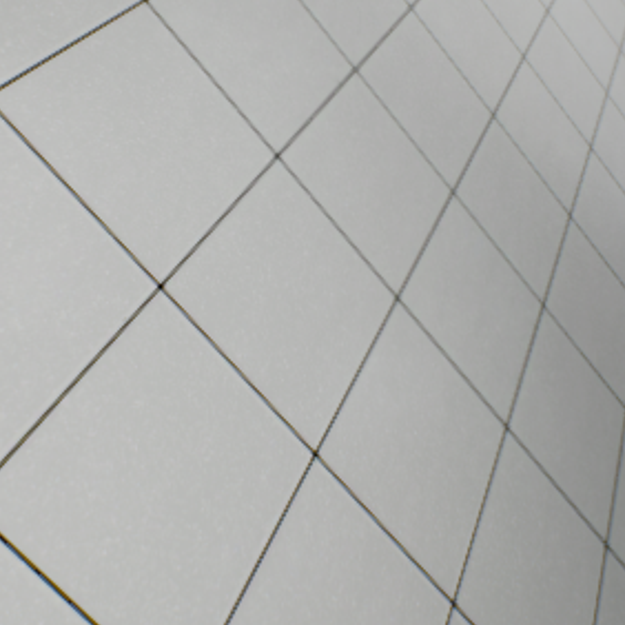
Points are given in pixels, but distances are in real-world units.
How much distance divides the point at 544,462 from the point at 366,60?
129 cm

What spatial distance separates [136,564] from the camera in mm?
1335

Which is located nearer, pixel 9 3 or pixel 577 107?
pixel 9 3

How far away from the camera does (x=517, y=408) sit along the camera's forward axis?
2.16 metres

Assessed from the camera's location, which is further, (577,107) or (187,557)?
(577,107)

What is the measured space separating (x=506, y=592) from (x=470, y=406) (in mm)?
437

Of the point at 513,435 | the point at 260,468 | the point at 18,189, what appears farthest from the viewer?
the point at 513,435

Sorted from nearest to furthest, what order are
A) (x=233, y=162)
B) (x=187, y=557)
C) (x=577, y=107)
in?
(x=187, y=557)
(x=233, y=162)
(x=577, y=107)

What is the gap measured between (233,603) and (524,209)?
163 cm

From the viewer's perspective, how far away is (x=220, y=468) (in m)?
1.48

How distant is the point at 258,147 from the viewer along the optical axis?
173cm

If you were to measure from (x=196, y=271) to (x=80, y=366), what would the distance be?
0.32m

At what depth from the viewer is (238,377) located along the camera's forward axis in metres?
1.55

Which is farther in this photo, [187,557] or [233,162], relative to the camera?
[233,162]

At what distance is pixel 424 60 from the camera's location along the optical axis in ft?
7.60

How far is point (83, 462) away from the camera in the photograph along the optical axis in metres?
1.30

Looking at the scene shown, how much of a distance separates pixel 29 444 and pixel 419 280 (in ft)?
3.69

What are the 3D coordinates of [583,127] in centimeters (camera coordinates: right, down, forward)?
(119, -82, 300)

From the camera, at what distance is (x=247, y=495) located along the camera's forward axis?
4.94 ft

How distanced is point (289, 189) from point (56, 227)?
62 centimetres

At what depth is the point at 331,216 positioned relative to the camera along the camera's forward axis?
1.84 m

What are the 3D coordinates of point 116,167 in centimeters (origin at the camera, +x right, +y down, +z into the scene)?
(-41, -31, 146)

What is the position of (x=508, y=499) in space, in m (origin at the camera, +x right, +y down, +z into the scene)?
(0.52, 0.47, 2.03)
